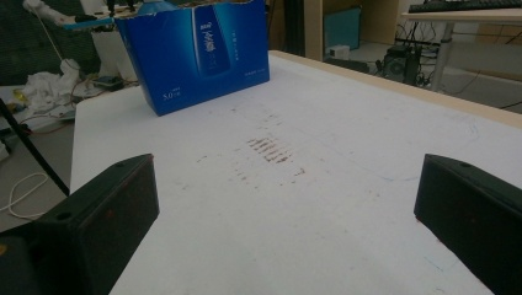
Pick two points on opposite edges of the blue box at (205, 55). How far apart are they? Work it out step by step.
Actual span ≈ 26.1 cm
Endpoints: (134, 67), (267, 45)
Span in pixels = sqrt((267 - 134)^2 + (67 - 45)^2) = 135 px
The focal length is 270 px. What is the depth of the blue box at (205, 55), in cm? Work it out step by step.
Distance from the camera = focal length * actual span / span in pixels = 270 * 26.1 / 135 = 52.2 cm
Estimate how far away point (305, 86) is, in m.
0.537
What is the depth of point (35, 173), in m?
2.043
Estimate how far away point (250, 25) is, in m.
0.517
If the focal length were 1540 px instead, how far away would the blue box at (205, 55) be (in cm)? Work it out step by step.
Distance from the camera = focal length * actual span / span in pixels = 1540 * 26.1 / 135 = 297.7 cm
